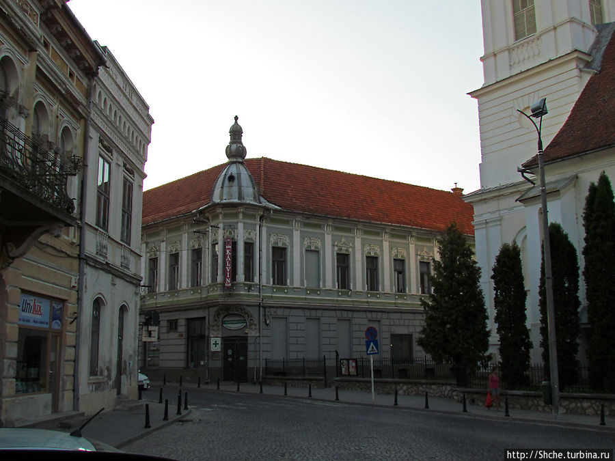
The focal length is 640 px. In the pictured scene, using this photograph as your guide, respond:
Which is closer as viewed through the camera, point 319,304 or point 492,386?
point 492,386

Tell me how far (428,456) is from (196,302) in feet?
94.5

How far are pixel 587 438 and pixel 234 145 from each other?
2993 cm

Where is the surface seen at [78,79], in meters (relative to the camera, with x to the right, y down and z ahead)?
(-6.19, -4.09, 17.30)

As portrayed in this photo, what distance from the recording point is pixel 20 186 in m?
11.2

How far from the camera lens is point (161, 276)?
4228 cm

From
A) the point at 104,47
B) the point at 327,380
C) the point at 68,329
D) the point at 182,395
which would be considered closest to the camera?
the point at 68,329

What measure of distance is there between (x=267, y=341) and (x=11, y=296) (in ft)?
82.2

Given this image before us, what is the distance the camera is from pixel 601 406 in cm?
1612

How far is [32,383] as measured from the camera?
14.6m

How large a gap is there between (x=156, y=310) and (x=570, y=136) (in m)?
27.5

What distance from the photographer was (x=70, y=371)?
16422mm

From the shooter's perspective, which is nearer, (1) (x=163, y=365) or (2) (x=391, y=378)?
(2) (x=391, y=378)

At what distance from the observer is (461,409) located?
845 inches

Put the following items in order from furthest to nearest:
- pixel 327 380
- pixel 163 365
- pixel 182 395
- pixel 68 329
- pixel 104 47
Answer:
1. pixel 163 365
2. pixel 327 380
3. pixel 182 395
4. pixel 104 47
5. pixel 68 329

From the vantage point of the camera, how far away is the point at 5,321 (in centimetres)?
1301

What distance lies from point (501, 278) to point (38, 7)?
17044 mm

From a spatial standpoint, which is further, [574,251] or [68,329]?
[574,251]

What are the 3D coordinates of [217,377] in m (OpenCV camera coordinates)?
(-5.13, 8.39, 36.47)

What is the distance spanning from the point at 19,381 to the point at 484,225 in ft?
79.2

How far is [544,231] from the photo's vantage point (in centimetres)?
1902

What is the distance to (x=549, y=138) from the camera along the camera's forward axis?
2983 cm

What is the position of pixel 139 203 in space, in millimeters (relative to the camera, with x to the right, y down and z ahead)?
(-6200, -981, 23500)
